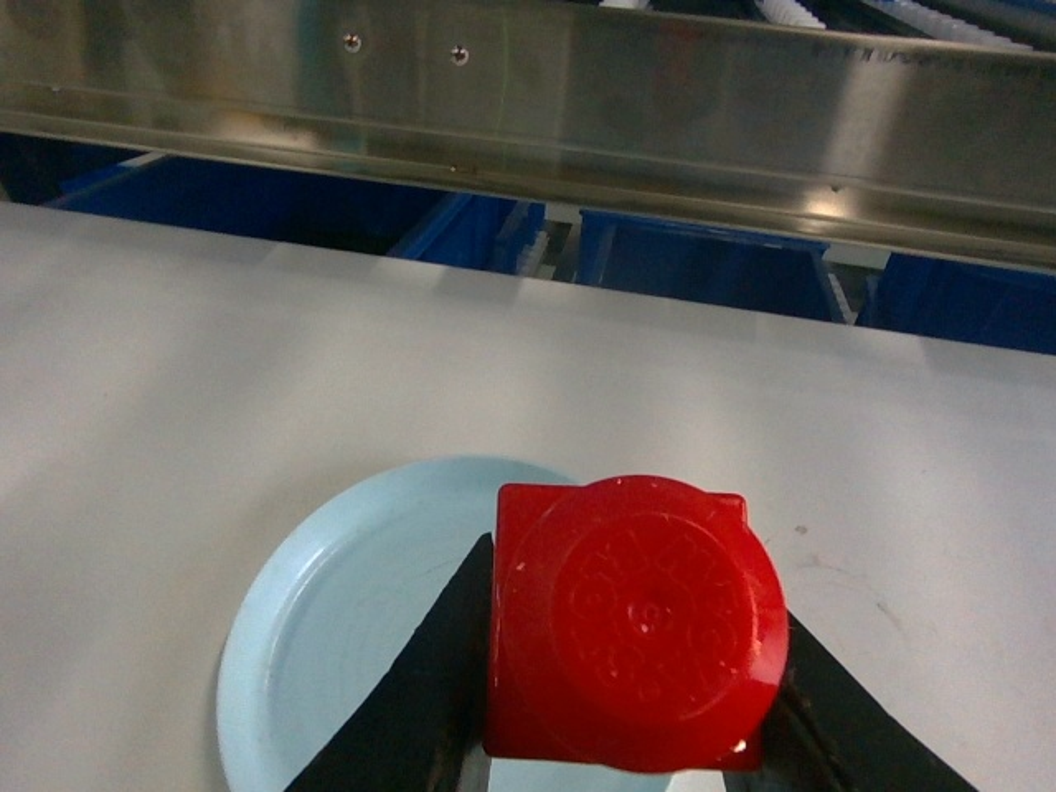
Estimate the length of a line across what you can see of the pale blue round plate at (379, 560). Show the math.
Real size ≈ 15.2 cm
Edge pixels: (219, 735), (475, 457)
Apparent size = √((475 - 219)² + (735 - 457)²) = 378 px
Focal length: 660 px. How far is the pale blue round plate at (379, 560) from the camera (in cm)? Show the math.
Depth = focal length × real size / apparent size = 660 × 15.2 / 378 = 26.5 cm
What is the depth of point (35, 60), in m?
0.377
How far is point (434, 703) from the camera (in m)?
0.066
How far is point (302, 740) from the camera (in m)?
0.245
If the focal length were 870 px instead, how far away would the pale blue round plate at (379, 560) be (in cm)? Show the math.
Depth = focal length × real size / apparent size = 870 × 15.2 / 378 = 35.0 cm
